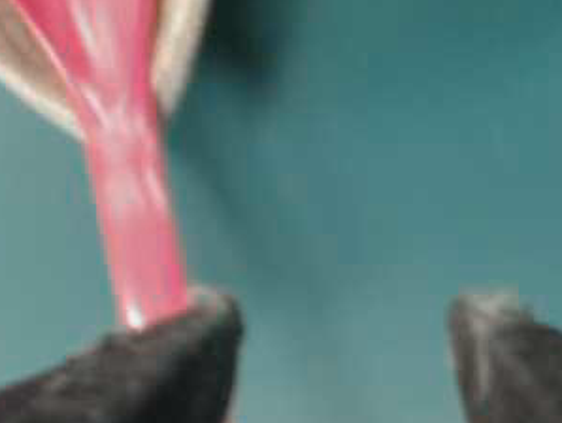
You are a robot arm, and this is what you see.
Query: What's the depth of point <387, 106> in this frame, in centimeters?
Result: 27.2 cm
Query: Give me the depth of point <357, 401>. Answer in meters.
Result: 0.276 m
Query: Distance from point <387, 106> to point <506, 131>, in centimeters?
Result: 2.7 cm
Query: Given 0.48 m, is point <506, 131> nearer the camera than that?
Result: yes
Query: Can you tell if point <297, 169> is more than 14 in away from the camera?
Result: no
